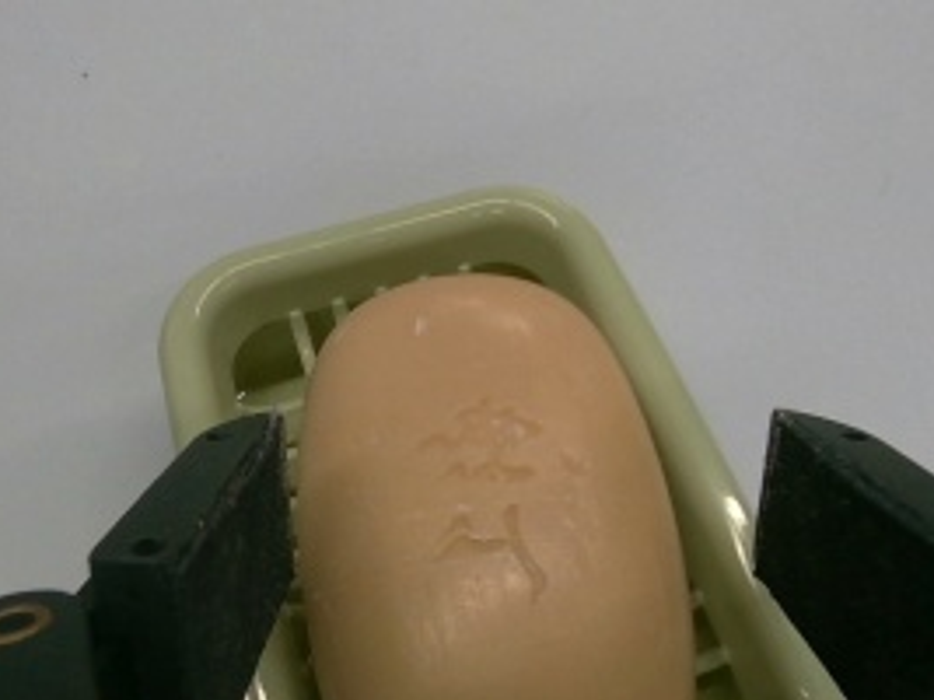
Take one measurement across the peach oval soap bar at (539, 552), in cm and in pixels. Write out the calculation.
True size ≈ 5.5 cm
Endpoints: (305, 592), (678, 529)
Size in the image = √((678 − 305)² + (592 − 529)²) = 378 px
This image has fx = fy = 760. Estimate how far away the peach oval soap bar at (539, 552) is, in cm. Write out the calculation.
Distance from the camera = focal length × true size ÷ size in the image = 760 × 5.5 ÷ 378 = 11.1 cm
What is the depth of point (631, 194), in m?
0.190
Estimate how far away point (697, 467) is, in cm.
12.6
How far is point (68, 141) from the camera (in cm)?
19.7
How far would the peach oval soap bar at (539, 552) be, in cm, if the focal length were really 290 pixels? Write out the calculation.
Distance from the camera = focal length × true size ÷ size in the image = 290 × 5.5 ÷ 378 = 4.2 cm
